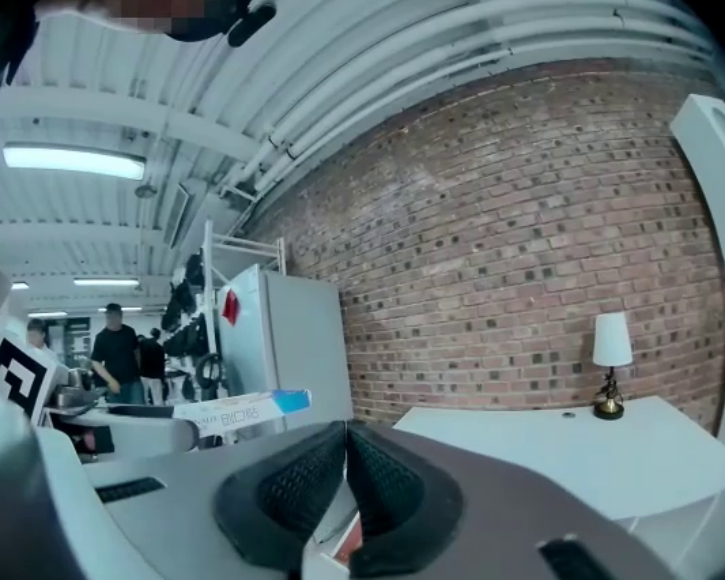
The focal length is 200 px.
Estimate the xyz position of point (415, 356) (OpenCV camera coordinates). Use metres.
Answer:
(0.276, 0.335, 1.008)

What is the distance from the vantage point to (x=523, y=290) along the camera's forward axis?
76.7 centimetres

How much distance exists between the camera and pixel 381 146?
1209 millimetres

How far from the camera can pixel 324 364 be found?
101.1cm

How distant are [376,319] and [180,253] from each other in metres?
3.621

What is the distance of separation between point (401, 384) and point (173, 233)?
2784 millimetres

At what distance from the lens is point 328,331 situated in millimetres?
1092

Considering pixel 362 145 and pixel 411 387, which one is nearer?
pixel 411 387

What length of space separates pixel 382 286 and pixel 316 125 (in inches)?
44.55

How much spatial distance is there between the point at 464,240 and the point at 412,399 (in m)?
0.844

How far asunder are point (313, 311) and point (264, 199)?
149.7cm

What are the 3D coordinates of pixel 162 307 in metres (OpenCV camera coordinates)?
(-4.538, 0.265, 3.497)

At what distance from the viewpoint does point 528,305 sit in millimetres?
750

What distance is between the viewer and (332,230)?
1.379m

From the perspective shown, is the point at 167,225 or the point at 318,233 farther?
the point at 167,225

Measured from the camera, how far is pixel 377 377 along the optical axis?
1114 mm

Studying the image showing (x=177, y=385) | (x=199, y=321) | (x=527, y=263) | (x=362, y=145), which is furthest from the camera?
(x=177, y=385)

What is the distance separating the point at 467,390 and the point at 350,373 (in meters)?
0.687

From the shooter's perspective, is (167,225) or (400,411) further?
(167,225)

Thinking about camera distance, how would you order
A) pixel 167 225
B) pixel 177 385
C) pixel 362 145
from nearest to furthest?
1. pixel 362 145
2. pixel 177 385
3. pixel 167 225

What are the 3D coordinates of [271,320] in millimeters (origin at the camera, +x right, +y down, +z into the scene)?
(-381, 124, 803)

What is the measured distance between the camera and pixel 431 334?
0.974 meters

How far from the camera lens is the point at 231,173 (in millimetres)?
1499
